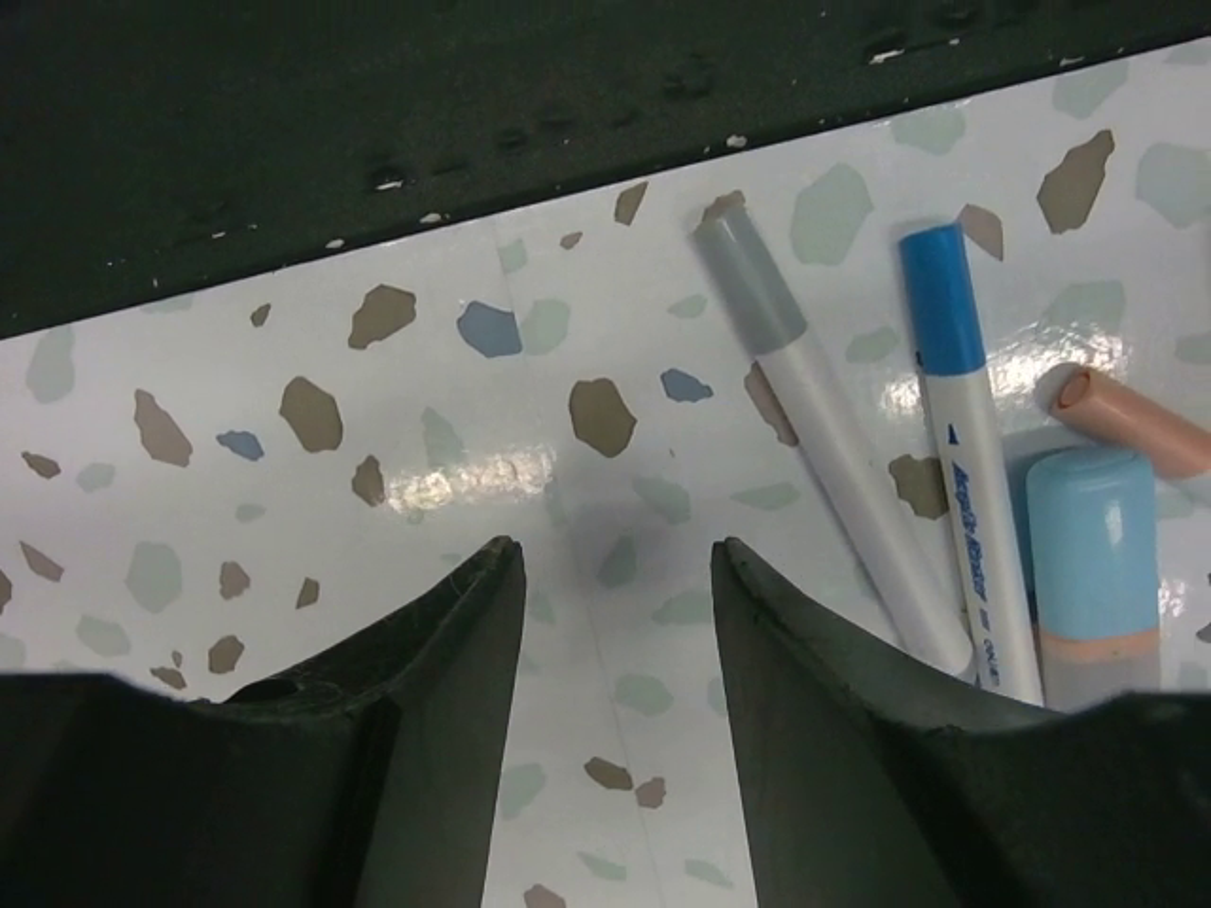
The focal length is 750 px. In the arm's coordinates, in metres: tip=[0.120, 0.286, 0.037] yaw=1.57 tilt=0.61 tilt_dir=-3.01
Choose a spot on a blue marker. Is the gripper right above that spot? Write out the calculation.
Blue marker: at (948, 339)
Spot straight below the gripper: (627, 505)
Gap right in the picture ≈ 0.068 m
Gap up in the picture ≈ 0.042 m
Picture right, in the arm's axes = (cos(yaw), sin(yaw)) = (cos(1.57), sin(1.57)) = (0.001, 1.000)
Picture up, in the arm's axes = (-sin(yaw), cos(yaw)) = (-1.000, 0.001)
Move = gap right × picture right + gap up × picture up = 0.068 × (0.001, 1.000) + 0.042 × (-1.000, 0.001) = (-0.042, 0.068) m
Goal = tip + move = (0.120, 0.286) + (-0.042, 0.068) = (0.078, 0.354) m
Length of the move = √((-0.042)² + 0.068²) = 0.080 m
Lined up (within 0.02 m)? 0.080 ≥ 0.02, so no
